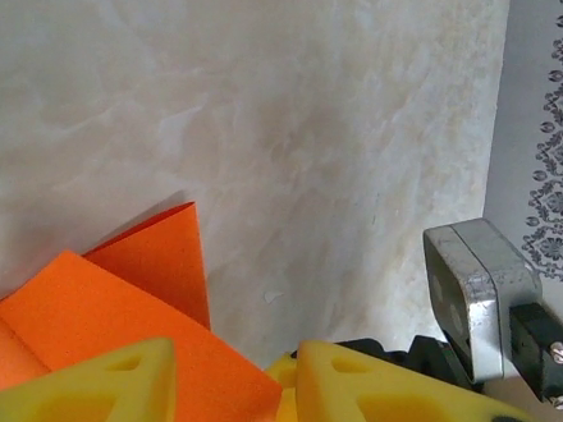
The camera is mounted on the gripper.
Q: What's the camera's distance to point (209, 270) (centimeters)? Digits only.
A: 19.2
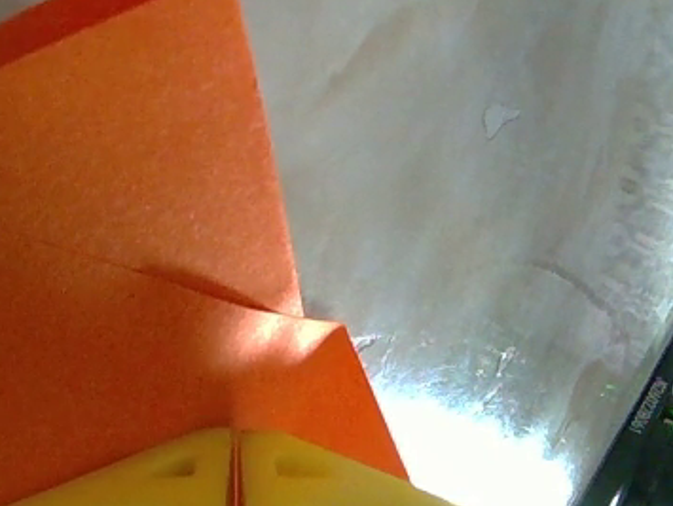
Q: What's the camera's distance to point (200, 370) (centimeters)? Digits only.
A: 8.2
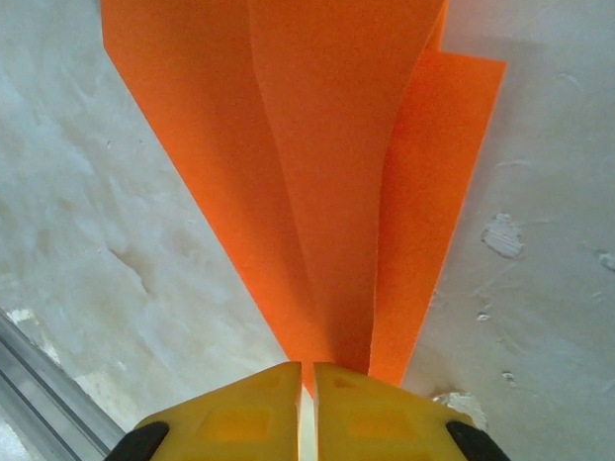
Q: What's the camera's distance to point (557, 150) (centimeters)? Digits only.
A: 6.4
